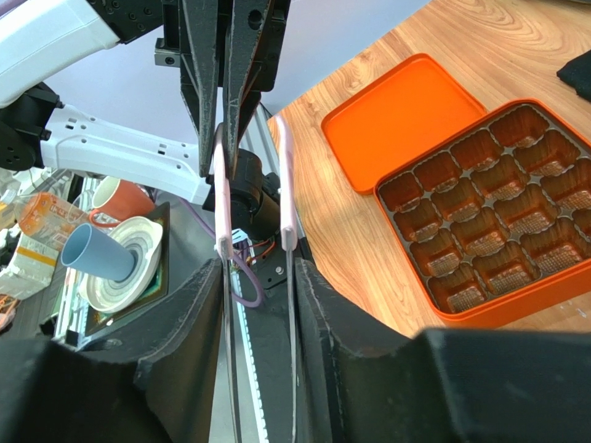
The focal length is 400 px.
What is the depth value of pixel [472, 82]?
54.0 centimeters
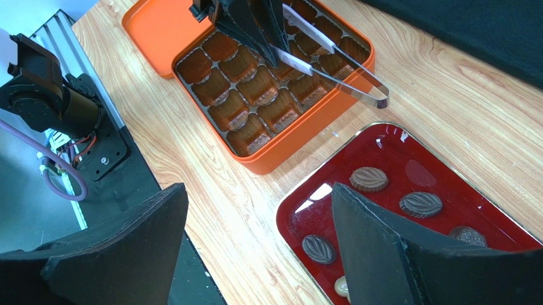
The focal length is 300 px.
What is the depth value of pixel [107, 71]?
49.2 centimeters
